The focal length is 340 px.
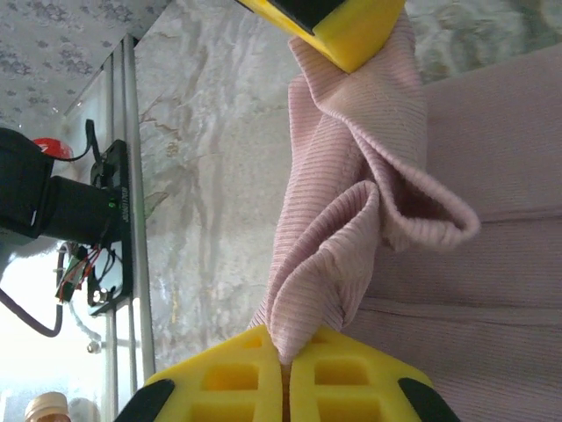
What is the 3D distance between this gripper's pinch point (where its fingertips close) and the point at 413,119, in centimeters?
7.1

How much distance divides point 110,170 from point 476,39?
1.239ft

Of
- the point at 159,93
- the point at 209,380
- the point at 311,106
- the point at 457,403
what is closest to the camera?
the point at 209,380

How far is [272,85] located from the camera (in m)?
0.272

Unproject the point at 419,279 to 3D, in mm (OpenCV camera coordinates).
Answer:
(66, 33, 166)

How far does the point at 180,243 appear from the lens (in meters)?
0.294

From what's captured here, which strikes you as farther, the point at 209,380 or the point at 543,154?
the point at 543,154

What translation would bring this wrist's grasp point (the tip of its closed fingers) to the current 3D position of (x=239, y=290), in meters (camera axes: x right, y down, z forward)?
(-0.031, 0.019, 0.144)

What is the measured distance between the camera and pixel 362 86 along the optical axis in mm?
102

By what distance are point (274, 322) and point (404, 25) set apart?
98 millimetres

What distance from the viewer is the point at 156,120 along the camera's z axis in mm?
381

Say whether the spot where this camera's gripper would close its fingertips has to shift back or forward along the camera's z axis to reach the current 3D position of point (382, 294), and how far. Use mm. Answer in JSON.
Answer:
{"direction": "forward", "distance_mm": 80}

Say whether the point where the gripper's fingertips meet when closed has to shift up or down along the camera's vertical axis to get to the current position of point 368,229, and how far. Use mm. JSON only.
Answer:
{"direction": "up", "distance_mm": 31}

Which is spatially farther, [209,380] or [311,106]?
[311,106]

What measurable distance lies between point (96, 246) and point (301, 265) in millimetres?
345

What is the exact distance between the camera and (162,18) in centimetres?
44.9

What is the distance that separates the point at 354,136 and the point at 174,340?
23.4 cm

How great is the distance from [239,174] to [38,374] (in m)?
0.363

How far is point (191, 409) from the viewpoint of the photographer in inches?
2.27

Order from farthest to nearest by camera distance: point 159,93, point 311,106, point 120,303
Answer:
point 159,93 > point 120,303 > point 311,106

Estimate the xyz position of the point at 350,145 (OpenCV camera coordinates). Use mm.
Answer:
(19, -18, 95)

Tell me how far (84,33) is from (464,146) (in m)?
0.560

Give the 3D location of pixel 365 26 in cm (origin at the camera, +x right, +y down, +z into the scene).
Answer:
(2.1, -4.7, 8.7)

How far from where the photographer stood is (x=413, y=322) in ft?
0.528

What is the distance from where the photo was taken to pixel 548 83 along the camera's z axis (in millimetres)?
153

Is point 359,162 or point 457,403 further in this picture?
point 457,403

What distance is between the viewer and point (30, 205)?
0.967 feet
